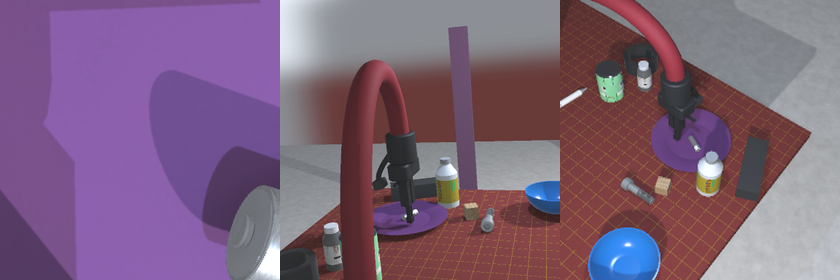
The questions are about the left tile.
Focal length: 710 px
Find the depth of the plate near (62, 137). 10.1 centimetres
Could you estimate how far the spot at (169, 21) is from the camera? 9.8 centimetres
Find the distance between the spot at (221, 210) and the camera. 10.7 centimetres
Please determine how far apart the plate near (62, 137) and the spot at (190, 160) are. 1.9 centimetres
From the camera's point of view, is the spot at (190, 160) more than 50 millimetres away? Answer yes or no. Yes
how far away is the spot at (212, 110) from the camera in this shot 10.2 centimetres
